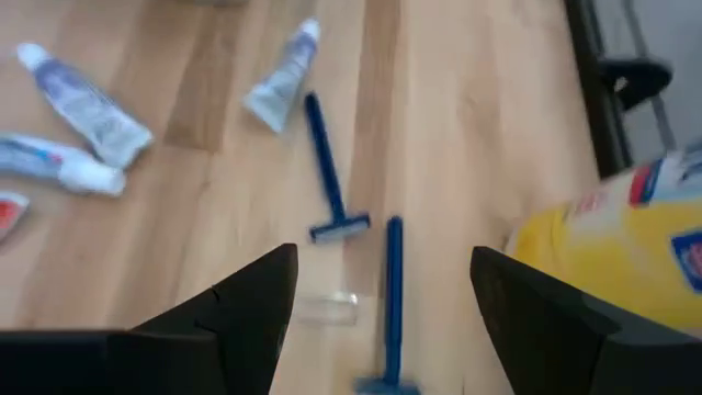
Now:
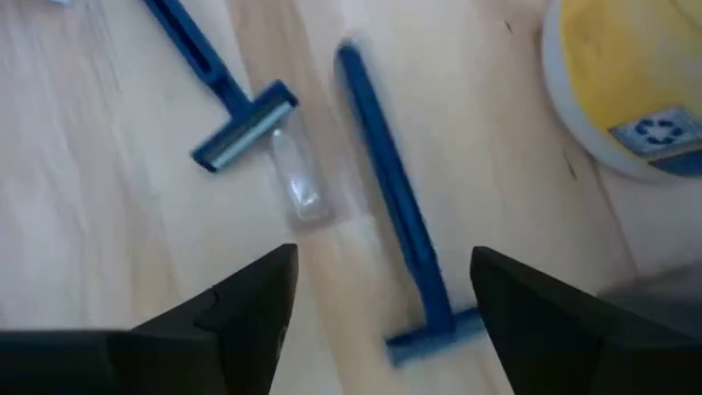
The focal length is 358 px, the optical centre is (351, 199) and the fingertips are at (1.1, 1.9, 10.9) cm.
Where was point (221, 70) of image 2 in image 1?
[337, 193]
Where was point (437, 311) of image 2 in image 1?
[391, 372]
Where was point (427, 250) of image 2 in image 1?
[399, 334]
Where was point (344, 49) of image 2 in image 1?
[392, 222]
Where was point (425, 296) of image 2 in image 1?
[388, 361]
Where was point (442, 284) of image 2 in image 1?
[399, 359]
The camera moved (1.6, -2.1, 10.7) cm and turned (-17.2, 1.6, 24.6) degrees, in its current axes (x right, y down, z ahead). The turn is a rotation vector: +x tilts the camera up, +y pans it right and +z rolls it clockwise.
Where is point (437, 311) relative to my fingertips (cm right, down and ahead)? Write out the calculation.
In image 1: (391, 372)
Lens distortion: small
Without the rotation = (391, 372) rotated by (17.2, -1.6, -24.6) degrees = (419, 229)
Disparity in y = 229 - 311 = -82 px
Pixels from centre = 229 - 199 = 30 px
Depth = (focal length * move down - pixels from centre * move ahead) / disparity = (358 * (-2.1) - 30 * 10.7) / (-82) = (-751.8 - 321) / (-82) = -1072.8 / (-82) = 13.1 cm
Right of the camera = (x - centre x) * depth / focal length = (437 - 351) * 13.1 / 358 = 3.1 cm
Down from the camera = (y - centre y) * depth / focal length = (311 - 199) * 13.1 / 358 = 4.1 cm
Offset = (right, down, depth) - fingertips = (3.1, 4.1, 13.1) - (1.1, 1.9, 10.9) = (2.0, 2.2, 2.2) cm
Between the fingers? no
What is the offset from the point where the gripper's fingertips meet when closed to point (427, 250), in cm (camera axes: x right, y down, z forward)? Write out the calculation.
In image 1: (399, 334)
Lens distortion: small
Without the rotation = (399, 334) rotated by (17.2, -1.6, -24.6) degrees = (414, 196)
Disparity in y = 196 - 250 = -54 px
Pixels from centre = 196 - 199 = -3 px
Depth = (focal length * move down - pixels from centre * move ahead) / disparity = (358 * (-2.1) - (-3) * 10.7) / (-54) = (-751.8 - (-32.1)) / (-54) = -719.7 / (-54) = 13.3 cm
Right of the camera = (x - centre x) * depth / focal length = (427 - 351) * 13.3 / 358 = 2.8 cm
Down from the camera = (y - centre y) * depth / focal length = (250 - 199) * 13.3 / 358 = 1.9 cm
Offset = (right, down, depth) - fingertips = (2.8, 1.9, 13.3) - (1.1, 1.9, 10.9) = (1.7, 0.0, 2.4) cm
Between the fingers? no
